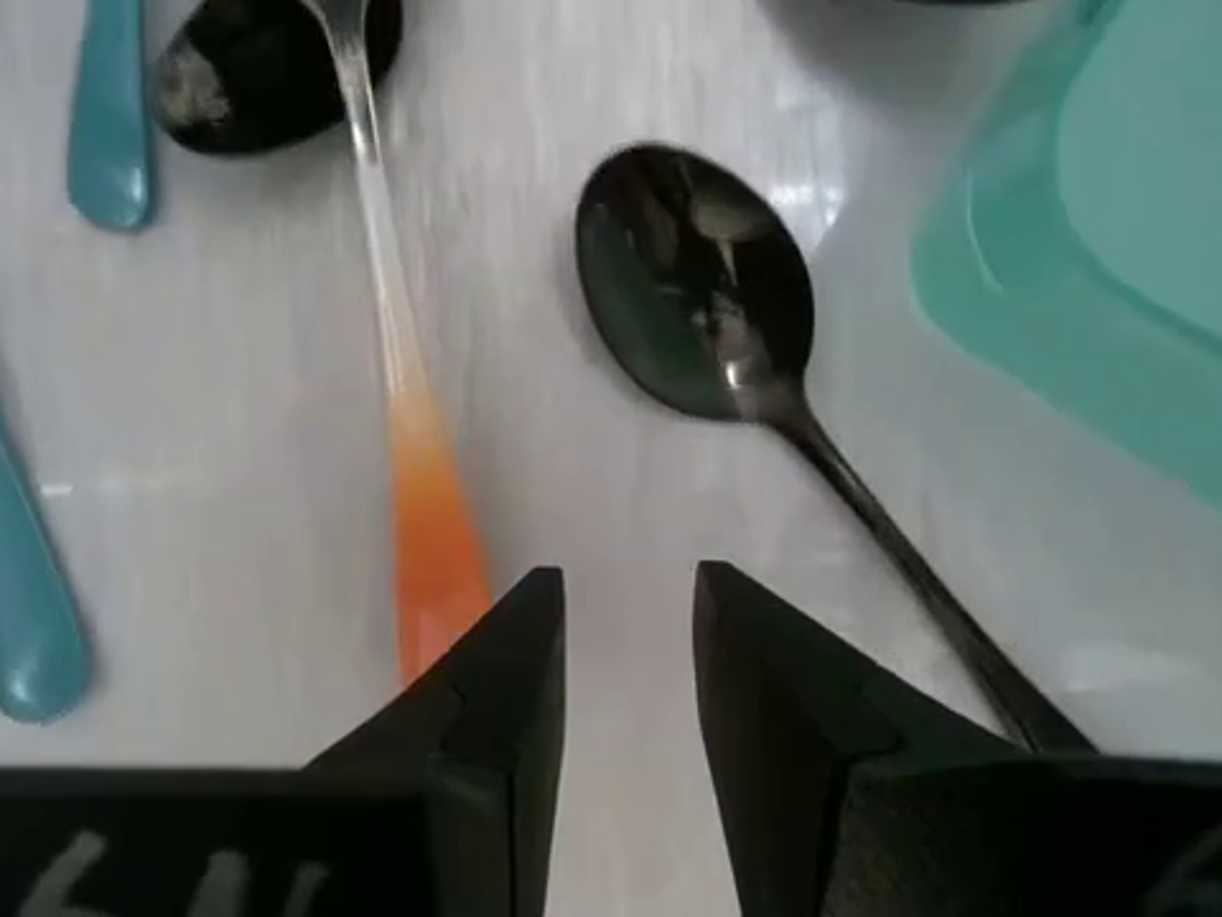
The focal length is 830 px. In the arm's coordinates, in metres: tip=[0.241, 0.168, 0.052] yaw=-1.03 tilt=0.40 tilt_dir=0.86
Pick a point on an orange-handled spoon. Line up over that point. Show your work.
Orange-handled spoon: pixel (441, 584)
Going straight down, the gripper lands at: (629, 562)
Gap right in the picture ≈ -0.037 m
Gap up in the picture ≈ -0.005 m
Picture right, in the arm's axes = (cos(yaw), sin(yaw)) = (cos(-1.03), sin(-1.03)) = (0.515, -0.857)
Picture up, in the arm's axes = (-sin(yaw), cos(yaw)) = (0.857, 0.515)
Move = gap right × picture right + gap up × picture up = -0.037 × (0.515, -0.857) + (-0.005) × (0.857, 0.515) = (-0.023, 0.029) m
New position = tip + move = (0.241, 0.168) + (-0.023, 0.029) = (0.218, 0.197) m
Length of the move = √((-0.023)² + 0.029²) = 0.037 m
Lined up before the move (within 0.02 m)? 0.037 ≥ 0.02, so no
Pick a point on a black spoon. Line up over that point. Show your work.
Black spoon: pixel (250, 98)
Going straight down, the gripper lands at: (629, 562)
Gap right in the picture ≈ -0.068 m
Gap up in the picture ≈ 0.085 m
Picture right, in the arm's axes = (cos(yaw), sin(yaw)) = (cos(-1.03), sin(-1.03)) = (0.515, -0.857)
Picture up, in the arm's axes = (-sin(yaw), cos(yaw)) = (0.857, 0.515)
Move = gap right × picture right + gap up × picture up = -0.068 × (0.515, -0.857) + 0.085 × (0.857, 0.515) = (0.038, 0.102) m
New position = tip + move = (0.241, 0.168) + (0.038, 0.102) = (0.279, 0.270) m
Length of the move = √(0.038² + 0.102²) = 0.109 m
Lined up before the move (within 0.02 m)? 0.109 ≥ 0.02, so no
